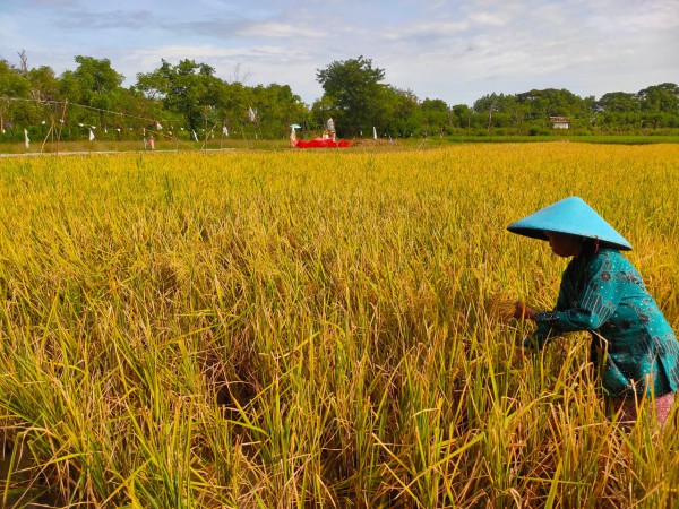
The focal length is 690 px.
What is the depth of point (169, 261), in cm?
280.8
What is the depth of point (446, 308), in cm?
262.3
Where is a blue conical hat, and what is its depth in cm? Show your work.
Pixel: (569, 223)
Edge pixels: (507, 226), (630, 244)
Apparent size = sqrt((630 - 507)**2 + (244 - 226)**2) = 124 px
True size ~ 45.0 cm
Distance from the camera = focal length * true size / apparent size = 690 * 45.0 / 124 = 250.4 cm
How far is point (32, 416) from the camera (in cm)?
252.0
